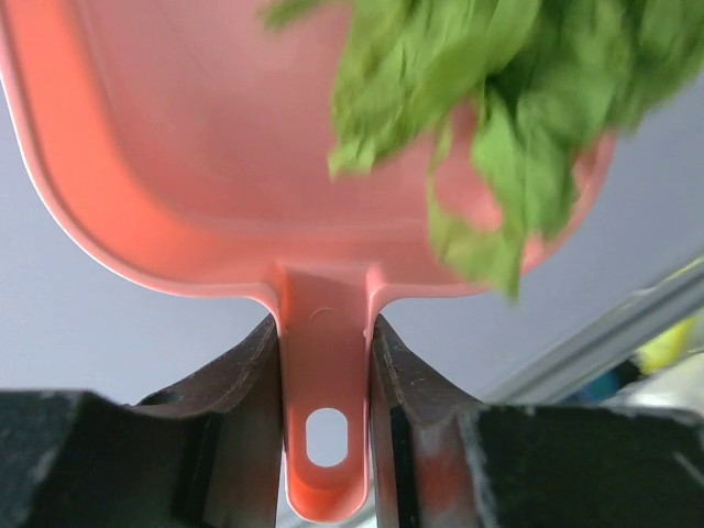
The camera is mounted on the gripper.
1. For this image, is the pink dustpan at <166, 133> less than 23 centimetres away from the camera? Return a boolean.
true
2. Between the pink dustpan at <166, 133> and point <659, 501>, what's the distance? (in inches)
5.2 inches
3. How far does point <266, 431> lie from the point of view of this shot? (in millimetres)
Approximately 97 millimetres.
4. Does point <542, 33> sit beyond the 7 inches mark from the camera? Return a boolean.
false
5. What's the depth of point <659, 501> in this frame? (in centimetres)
Depth: 3.0 centimetres.
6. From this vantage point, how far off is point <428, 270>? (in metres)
Around 0.117 metres.
